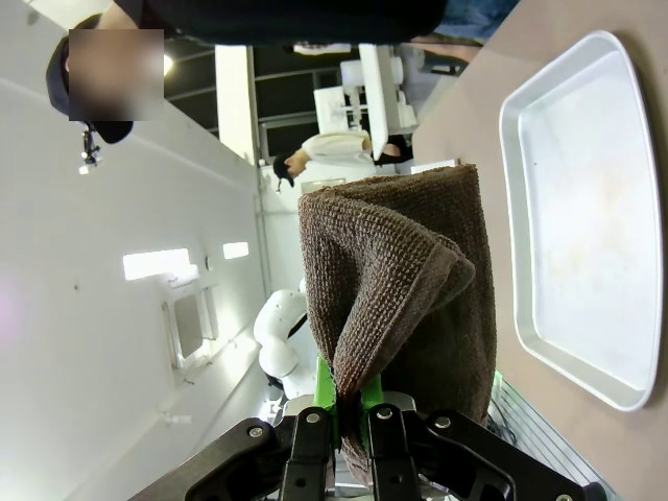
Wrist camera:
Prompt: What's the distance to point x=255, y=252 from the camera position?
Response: roughly 574.2 cm

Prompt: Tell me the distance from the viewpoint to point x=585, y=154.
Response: roughly 34.1 cm

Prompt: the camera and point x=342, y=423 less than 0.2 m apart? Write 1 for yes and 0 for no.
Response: 1

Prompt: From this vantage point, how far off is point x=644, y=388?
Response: roughly 25.8 cm

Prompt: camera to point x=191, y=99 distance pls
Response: roughly 602.0 cm

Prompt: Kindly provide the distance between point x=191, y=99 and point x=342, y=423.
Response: roughly 702.6 cm

